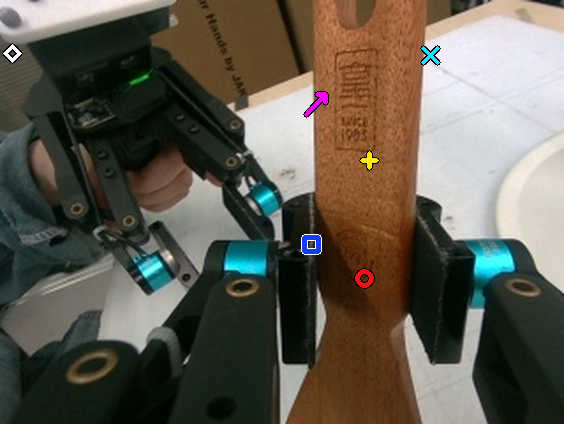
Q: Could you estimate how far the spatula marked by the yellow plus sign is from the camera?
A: About 0.080 meters
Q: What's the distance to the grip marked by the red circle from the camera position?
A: About 0.085 meters
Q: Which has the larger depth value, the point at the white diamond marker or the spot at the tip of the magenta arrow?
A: The point at the white diamond marker
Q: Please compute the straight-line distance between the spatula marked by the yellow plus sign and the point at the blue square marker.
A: About 0.022 meters
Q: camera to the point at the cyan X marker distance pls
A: About 0.448 meters
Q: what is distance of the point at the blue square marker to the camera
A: About 0.078 meters
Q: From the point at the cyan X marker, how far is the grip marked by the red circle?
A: About 0.447 meters
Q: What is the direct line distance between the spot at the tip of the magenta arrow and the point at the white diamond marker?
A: About 2.941 meters
